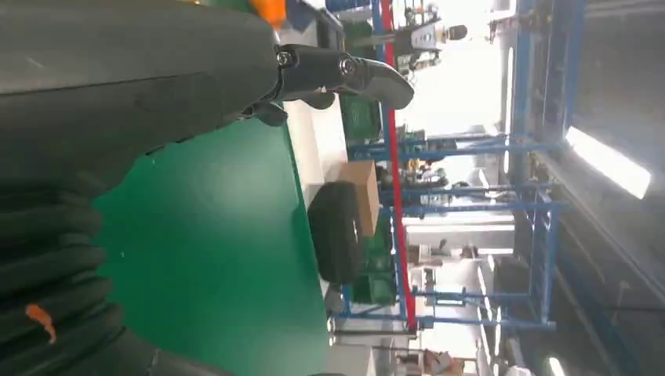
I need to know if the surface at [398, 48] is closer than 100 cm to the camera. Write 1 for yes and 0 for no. 0
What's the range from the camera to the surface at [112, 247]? about 334 mm
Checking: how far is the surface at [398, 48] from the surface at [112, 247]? about 3242 mm
